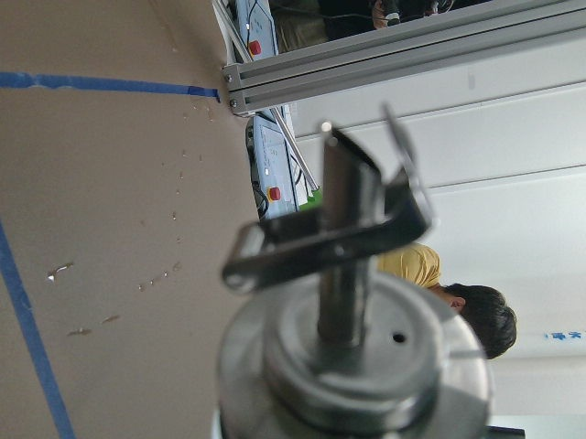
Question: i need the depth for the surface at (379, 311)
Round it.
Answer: The picture puts the surface at (379, 311) at a depth of 7 inches.

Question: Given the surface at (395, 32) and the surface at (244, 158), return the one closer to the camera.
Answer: In this photo, of the surface at (395, 32) and the surface at (244, 158), the one closer to the camera is the surface at (395, 32).

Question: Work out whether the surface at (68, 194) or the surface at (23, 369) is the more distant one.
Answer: Of the two, the surface at (68, 194) and the surface at (23, 369), the farther is the surface at (68, 194).

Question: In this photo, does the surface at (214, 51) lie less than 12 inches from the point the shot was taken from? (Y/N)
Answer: N

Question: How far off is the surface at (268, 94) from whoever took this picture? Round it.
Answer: The surface at (268, 94) lies at roughly 22 inches from the camera.

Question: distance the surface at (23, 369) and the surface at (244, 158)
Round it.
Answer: The vector from the surface at (23, 369) to the surface at (244, 158) has a length of 16 inches.

